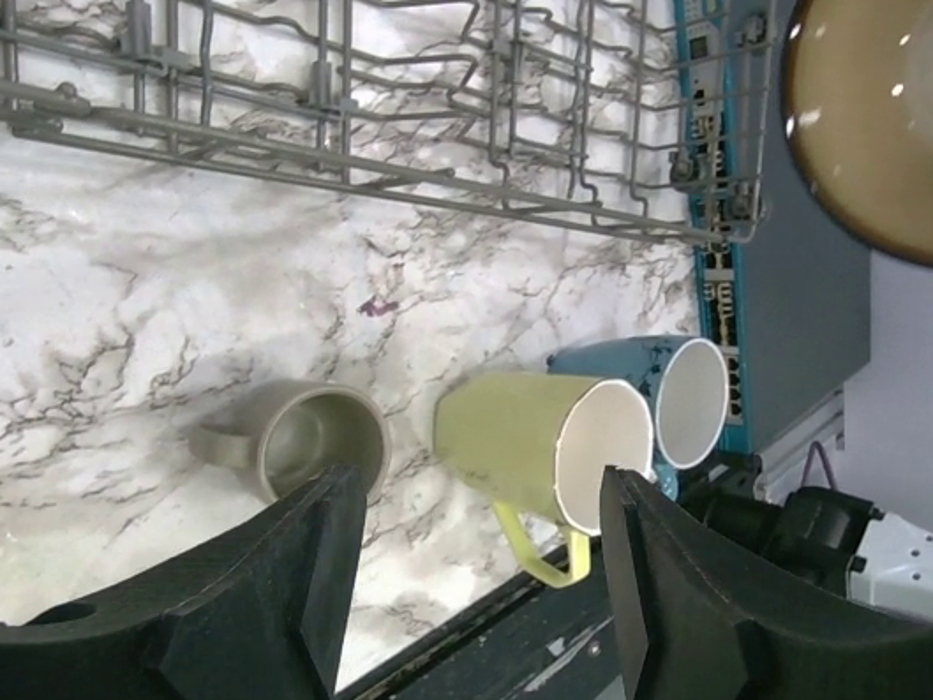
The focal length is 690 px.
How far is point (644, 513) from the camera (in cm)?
11.2
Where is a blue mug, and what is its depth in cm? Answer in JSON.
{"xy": [676, 371], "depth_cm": 45.2}
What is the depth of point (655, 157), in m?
0.54
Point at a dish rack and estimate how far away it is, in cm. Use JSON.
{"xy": [512, 92], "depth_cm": 42.6}
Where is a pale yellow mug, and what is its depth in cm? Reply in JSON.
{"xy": [531, 439], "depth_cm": 34.9}
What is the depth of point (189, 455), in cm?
32.5
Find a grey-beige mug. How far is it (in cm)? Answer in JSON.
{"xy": [297, 427], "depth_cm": 35.2}
